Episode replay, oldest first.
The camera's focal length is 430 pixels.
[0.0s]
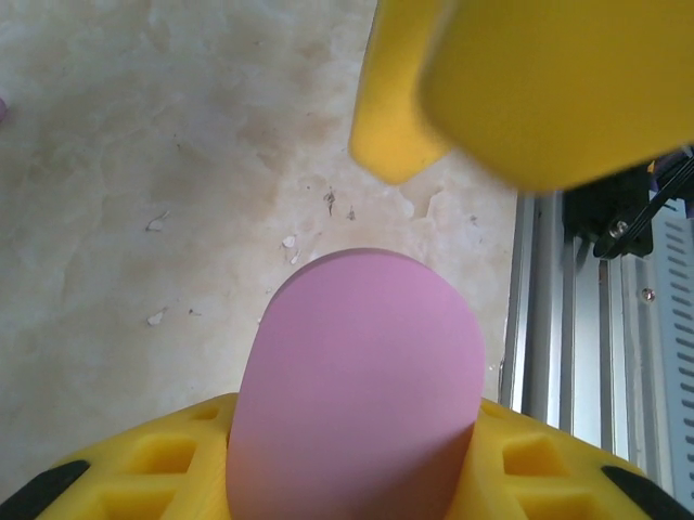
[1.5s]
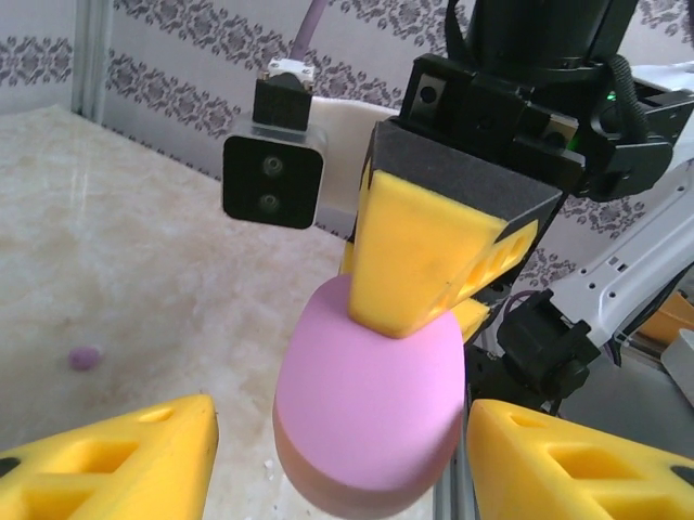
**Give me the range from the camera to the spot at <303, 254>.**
Maybe 24.5 inches.

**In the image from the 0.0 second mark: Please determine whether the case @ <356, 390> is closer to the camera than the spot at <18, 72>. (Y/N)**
Y

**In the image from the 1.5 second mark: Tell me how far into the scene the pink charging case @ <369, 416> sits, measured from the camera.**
About 3.4 inches.

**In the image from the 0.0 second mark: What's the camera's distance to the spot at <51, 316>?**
Approximately 7.9 inches.

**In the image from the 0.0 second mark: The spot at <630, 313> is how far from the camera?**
I'd estimate 11.6 inches.

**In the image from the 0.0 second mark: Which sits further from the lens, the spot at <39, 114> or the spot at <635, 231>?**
The farther one is the spot at <635, 231>.

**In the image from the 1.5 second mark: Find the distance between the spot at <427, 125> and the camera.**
That's 5.7 inches.

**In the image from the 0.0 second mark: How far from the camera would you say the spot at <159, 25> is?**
Close to 11.0 inches.

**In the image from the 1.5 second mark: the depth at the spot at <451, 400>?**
The depth is 3.6 inches.

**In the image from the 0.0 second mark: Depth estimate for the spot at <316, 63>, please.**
That's 11.9 inches.

